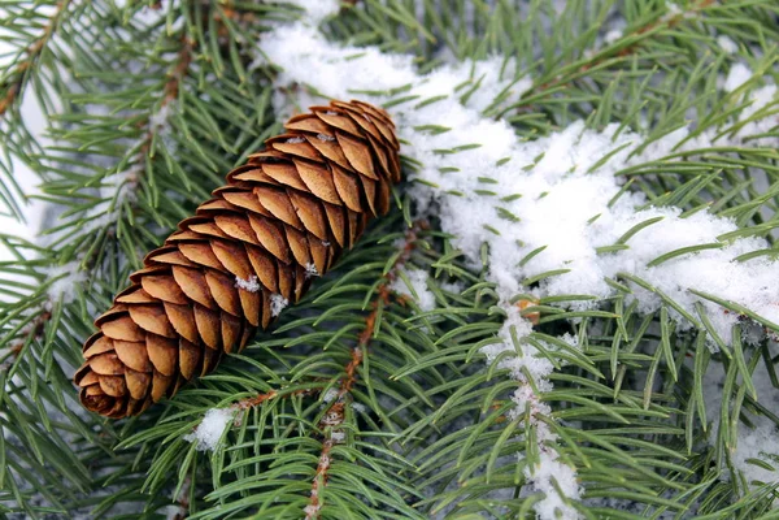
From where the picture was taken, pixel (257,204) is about 280mm away.
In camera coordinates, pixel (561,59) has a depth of 327mm.
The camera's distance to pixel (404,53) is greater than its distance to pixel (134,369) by 78mm.
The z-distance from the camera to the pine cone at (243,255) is 279mm.
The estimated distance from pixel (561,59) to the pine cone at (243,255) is 113mm.
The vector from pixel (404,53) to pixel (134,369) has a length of 134mm.
